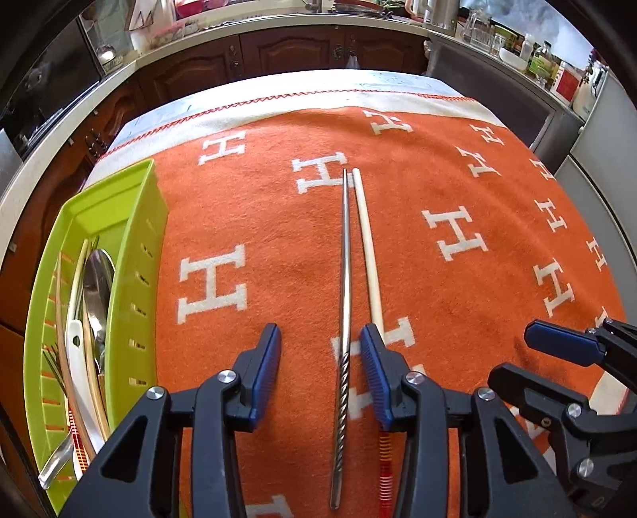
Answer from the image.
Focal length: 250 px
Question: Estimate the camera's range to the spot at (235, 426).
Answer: 0.064 m

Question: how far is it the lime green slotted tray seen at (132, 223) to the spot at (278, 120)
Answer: 0.186 m

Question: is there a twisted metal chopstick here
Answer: yep

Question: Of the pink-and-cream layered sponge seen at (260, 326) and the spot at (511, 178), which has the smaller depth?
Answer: not visible

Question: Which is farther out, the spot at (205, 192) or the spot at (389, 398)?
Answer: the spot at (205, 192)

